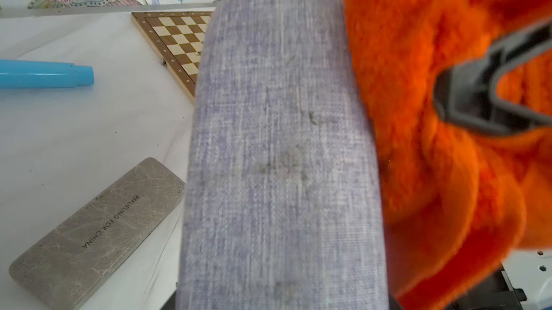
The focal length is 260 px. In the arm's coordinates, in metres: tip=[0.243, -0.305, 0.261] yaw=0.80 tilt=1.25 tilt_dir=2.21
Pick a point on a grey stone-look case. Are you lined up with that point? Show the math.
Grey stone-look case: pixel (96, 238)
Going straight down, the gripper lands at: (281, 289)
Offset right in the picture ≈ -0.104 m
Offset up in the picture ≈ 0.081 m
Picture right, in the arm's axes = (cos(yaw), sin(yaw)) = (cos(0.80), sin(0.80)) = (0.697, 0.717)
Picture up, in the arm's axes = (-sin(yaw), cos(yaw)) = (-0.717, 0.697)
Move = offset right * picture right + offset up * picture up = -0.104 * (0.697, 0.717) + 0.081 * (-0.717, 0.697) = (-0.131, -0.018) m
Target = tip + move = (0.243, -0.305) + (-0.131, -0.018) = (0.112, -0.323) m
Distance to move = sqrt((-0.131)^2 + (-0.018)^2) = 0.132 m
Lined up (within 0.02 m)? 0.132 >= 0.02, so no
